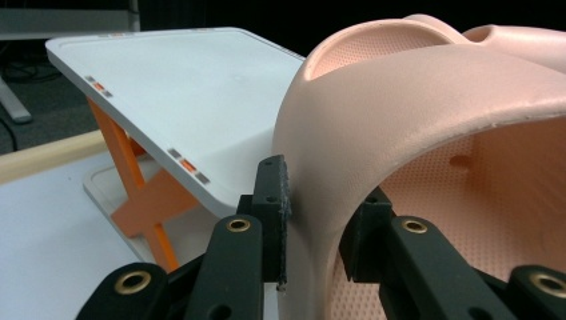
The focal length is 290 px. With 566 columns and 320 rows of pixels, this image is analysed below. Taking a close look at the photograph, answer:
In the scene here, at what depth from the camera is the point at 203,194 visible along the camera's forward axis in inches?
6.32

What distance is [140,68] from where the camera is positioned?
25.2 cm

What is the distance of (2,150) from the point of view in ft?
4.018

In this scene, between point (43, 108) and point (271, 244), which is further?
point (43, 108)

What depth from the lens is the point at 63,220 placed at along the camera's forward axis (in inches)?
12.19

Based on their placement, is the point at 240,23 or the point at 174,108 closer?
the point at 174,108

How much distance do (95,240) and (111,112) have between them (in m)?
0.171

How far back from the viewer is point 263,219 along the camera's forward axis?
76 millimetres

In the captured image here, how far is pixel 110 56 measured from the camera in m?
0.257

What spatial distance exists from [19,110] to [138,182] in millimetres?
1658

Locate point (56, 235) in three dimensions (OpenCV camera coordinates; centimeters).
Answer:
(-23.3, 7.7, 29.6)

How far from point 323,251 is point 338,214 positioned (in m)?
0.011

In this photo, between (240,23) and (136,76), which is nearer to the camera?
(136,76)

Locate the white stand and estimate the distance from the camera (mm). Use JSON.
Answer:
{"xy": [180, 86], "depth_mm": 245}

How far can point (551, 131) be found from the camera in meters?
0.119

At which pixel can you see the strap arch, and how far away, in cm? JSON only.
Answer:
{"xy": [413, 106], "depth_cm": 7.5}

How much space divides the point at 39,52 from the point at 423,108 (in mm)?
2486

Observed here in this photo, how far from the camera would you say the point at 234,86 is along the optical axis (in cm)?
26.8

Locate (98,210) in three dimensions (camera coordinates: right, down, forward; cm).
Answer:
(-21.2, 5.7, 33.0)
